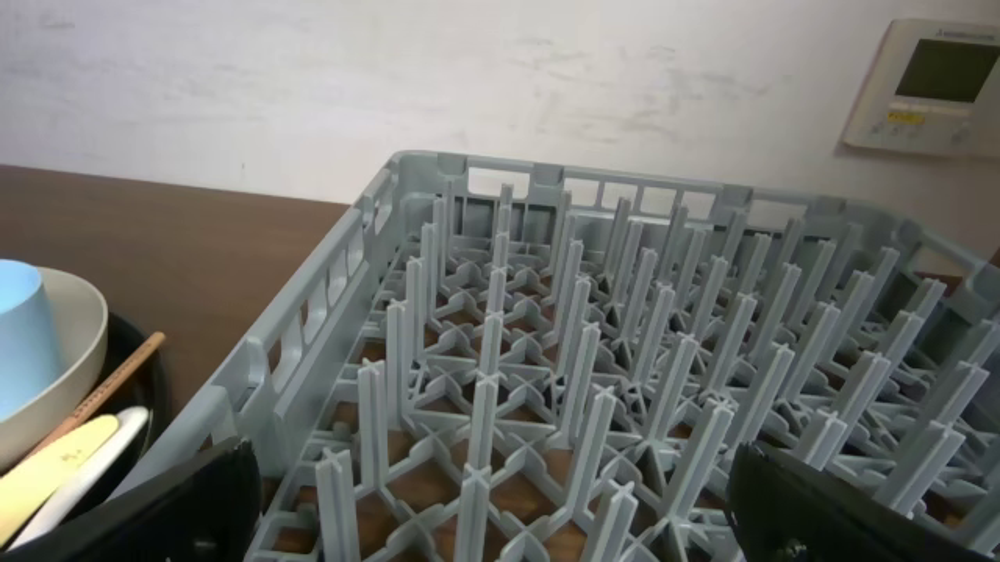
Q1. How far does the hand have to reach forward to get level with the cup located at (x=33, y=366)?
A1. 15.1 cm

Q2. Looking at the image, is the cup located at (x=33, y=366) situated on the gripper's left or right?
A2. left

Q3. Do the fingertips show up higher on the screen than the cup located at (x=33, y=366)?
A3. no

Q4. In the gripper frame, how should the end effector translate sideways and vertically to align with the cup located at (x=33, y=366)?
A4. left 24.7 cm, down 8.2 cm

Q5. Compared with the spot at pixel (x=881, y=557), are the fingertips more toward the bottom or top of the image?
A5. top

